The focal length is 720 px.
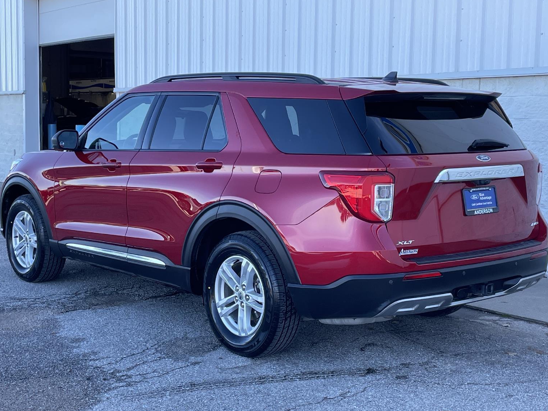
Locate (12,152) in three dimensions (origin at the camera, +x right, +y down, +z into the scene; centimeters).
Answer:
(-594, -119, 1627)

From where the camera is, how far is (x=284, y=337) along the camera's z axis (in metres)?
4.33

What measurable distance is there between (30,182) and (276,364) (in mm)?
3150

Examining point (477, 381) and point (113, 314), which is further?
point (113, 314)

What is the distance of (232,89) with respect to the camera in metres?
4.75

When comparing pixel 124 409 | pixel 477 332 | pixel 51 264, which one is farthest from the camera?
pixel 51 264

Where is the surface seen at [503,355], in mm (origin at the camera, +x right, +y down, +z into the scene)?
(1503, 984, 4674)

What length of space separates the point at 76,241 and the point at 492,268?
3.36 meters

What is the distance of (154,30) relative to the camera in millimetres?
12238

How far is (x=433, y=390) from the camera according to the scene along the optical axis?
13.2 ft

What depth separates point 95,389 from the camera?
3.99 m

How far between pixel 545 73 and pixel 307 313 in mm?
4183

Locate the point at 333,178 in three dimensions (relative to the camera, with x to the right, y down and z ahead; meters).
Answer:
(0.33, -0.15, 3.94)

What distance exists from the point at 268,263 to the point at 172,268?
99 centimetres

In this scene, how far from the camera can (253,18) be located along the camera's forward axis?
10.3 m

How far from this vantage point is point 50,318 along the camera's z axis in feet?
17.8

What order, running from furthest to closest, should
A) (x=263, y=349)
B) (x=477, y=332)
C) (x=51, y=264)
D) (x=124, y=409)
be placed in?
1. (x=51, y=264)
2. (x=477, y=332)
3. (x=263, y=349)
4. (x=124, y=409)

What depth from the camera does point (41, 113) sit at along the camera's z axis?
16285 mm

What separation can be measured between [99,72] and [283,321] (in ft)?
69.1

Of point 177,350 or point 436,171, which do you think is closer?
point 436,171

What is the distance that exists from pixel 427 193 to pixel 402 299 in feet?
1.98

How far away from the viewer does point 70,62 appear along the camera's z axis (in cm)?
2301
